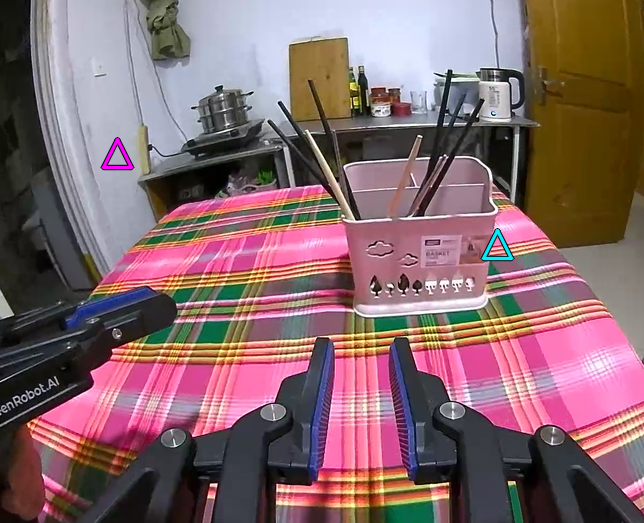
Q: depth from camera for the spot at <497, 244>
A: Roughly 416 mm
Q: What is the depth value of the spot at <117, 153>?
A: Roughly 1235 mm
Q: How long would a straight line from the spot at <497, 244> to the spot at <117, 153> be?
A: Roughly 1512 mm
